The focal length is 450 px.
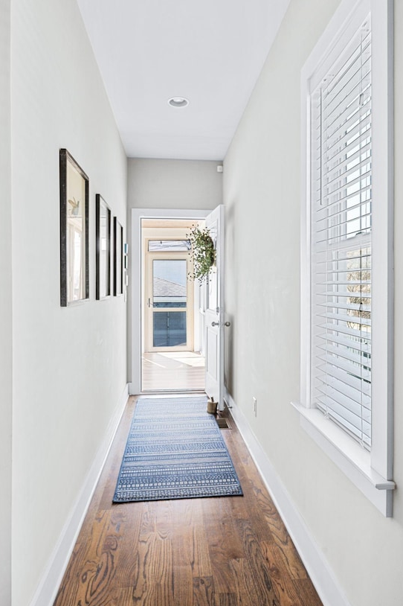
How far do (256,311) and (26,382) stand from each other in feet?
6.27

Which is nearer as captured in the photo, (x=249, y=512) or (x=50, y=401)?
(x=50, y=401)

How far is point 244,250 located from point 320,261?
179cm

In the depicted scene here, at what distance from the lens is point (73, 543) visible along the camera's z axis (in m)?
2.15

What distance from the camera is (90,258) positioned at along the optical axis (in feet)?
8.48

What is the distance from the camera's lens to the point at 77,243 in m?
2.26

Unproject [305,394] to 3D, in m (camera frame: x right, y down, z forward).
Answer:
(0.46, 0.40, 1.99)

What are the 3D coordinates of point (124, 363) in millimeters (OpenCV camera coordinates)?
(-793, 624, 4741)

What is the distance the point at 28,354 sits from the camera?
1524mm

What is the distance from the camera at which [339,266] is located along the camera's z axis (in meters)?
1.72

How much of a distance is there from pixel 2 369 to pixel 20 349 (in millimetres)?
124

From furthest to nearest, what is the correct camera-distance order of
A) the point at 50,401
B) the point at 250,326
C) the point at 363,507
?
1. the point at 250,326
2. the point at 50,401
3. the point at 363,507

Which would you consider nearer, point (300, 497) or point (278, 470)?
point (300, 497)

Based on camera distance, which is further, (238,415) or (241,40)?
(238,415)

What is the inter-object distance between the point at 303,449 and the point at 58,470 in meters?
1.06

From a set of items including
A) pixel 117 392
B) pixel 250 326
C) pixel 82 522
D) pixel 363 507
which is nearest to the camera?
pixel 363 507

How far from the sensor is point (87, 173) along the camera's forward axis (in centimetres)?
261

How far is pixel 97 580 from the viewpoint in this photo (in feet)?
6.25

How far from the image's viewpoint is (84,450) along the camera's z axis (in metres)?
2.53

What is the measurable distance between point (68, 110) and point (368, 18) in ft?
4.49

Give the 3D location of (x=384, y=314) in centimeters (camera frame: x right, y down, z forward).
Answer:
(49, 3, 120)

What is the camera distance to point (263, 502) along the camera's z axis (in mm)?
2530

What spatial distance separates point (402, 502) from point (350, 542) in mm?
438
